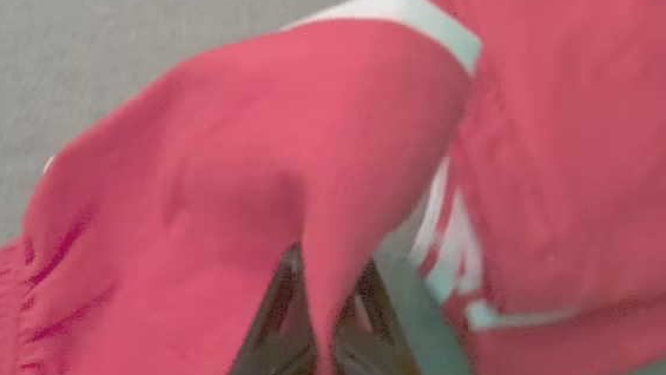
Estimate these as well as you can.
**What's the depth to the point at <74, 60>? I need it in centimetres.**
Approx. 25.5 cm

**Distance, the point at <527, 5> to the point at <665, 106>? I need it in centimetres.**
Approx. 4.9 cm

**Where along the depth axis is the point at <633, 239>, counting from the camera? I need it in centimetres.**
Approx. 15.1 cm

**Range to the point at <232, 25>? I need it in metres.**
Approx. 0.249 m

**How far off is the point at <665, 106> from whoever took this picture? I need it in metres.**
Approx. 0.162 m

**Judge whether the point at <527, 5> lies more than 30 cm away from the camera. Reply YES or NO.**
NO

